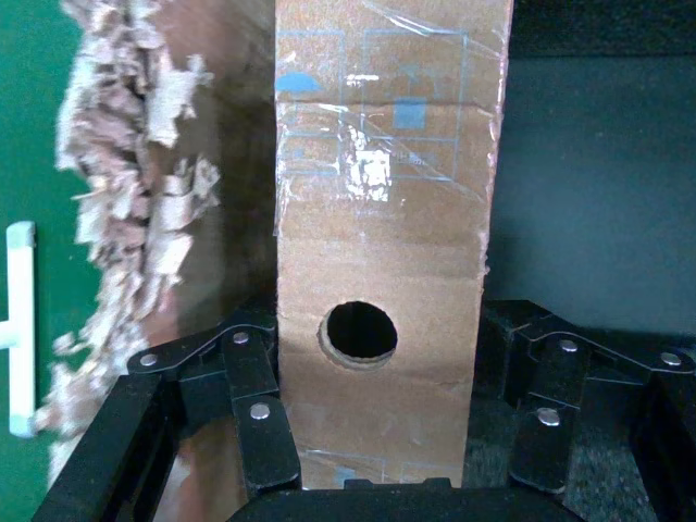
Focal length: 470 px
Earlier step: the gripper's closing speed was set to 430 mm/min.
(1) Length of the straight line joining the point at 383,250 and the surface at 314,373 (meters)? Round it. Reply in plain English.
Solution: That's roughly 0.04 metres.
(2) How far from the camera would you say the surface at 395,70 is (meters)? Round it. Reply in plain English.
Solution: It's about 0.11 metres away.
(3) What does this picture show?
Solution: A black two-fingered gripper is positioned around a piece of brown cardboard with a round hole, with a ragged, shredded-looking edge and a green surface to the left.
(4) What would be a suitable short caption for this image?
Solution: A black gripper straddles a taped piece of cardboard.
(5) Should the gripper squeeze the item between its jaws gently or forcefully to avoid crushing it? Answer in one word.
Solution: Gently
(6) Camera distance of the point at 383,250 (meters)? Round it. Reply in plain English.
Solution: 0.12 metres or so.
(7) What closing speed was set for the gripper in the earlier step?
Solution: 430 mm/min
